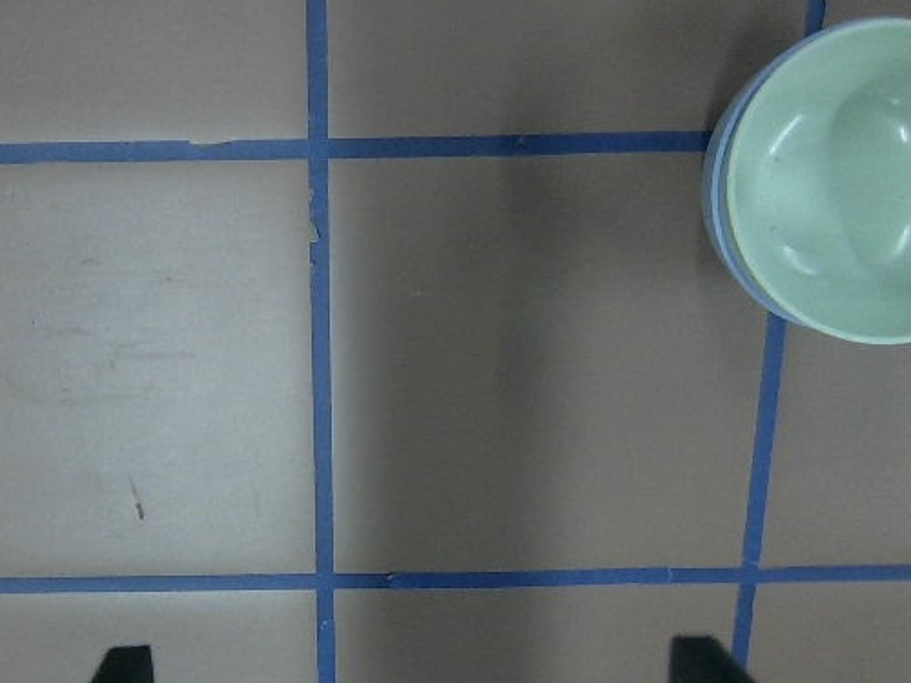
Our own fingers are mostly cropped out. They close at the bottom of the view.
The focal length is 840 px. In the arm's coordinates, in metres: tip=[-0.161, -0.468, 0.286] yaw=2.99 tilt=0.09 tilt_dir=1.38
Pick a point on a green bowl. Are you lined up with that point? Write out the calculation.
Green bowl: at (818, 181)
Where the gripper would land: (368, 350)
Error right in the picture ≈ 0.221 m
Error up in the picture ≈ 0.083 m
Picture right, in the arm's axes = (cos(yaw), sin(yaw)) = (cos(2.99), sin(2.99)) = (-0.989, 0.151)
Picture up, in the arm's axes = (-sin(yaw), cos(yaw)) = (-0.151, -0.989)
Move = error right × picture right + error up × picture up = 0.221 × (-0.989, 0.151) + 0.083 × (-0.151, -0.989) = (-0.231, -0.049) m
New position = tip + move = (-0.161, -0.468) + (-0.231, -0.049) = (-0.392, -0.517) m
Distance to move = √((-0.231)² + (-0.049)²) = 0.236 m
Lined up (within 0.02 m)? 0.236 ≥ 0.02, so no
